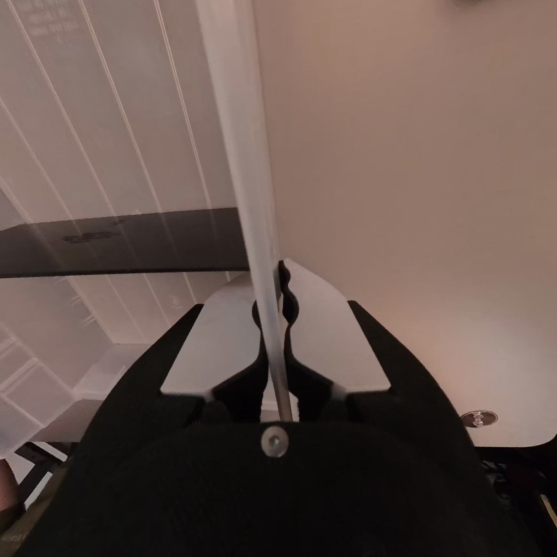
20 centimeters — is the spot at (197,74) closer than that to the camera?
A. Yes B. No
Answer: A
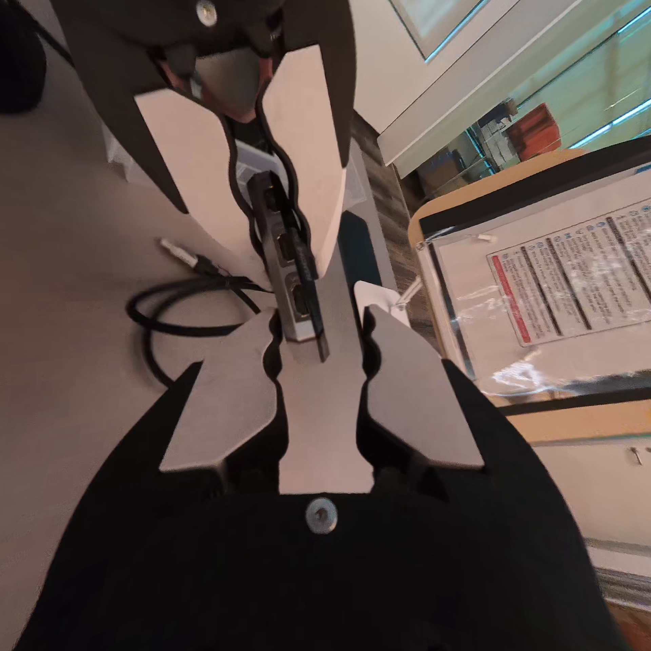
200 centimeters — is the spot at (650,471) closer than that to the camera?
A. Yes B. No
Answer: B
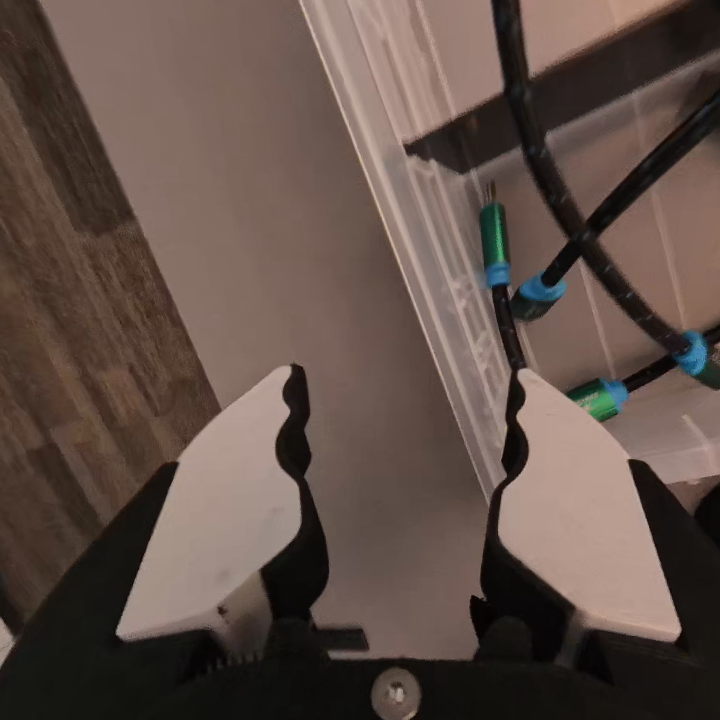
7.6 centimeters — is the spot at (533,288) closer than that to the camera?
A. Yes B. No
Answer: B
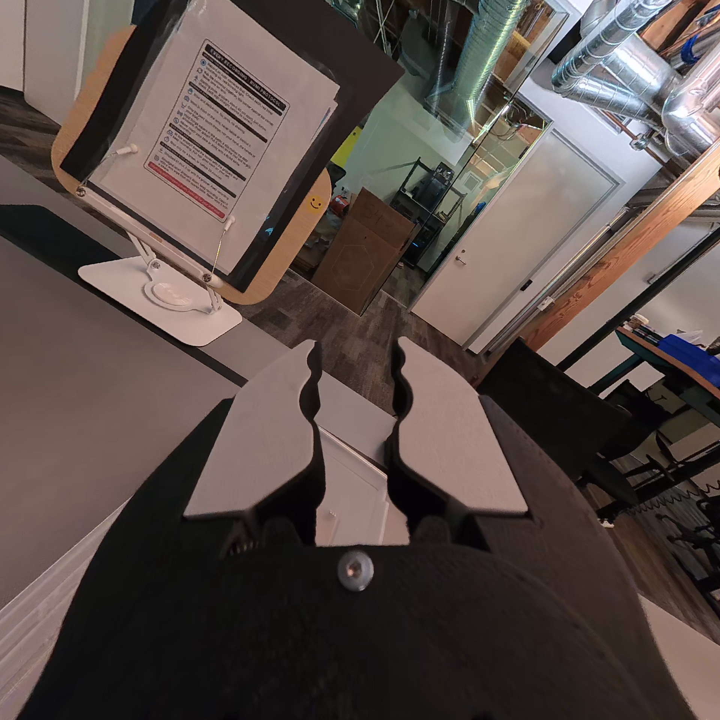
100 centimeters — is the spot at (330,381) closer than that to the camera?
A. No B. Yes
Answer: B
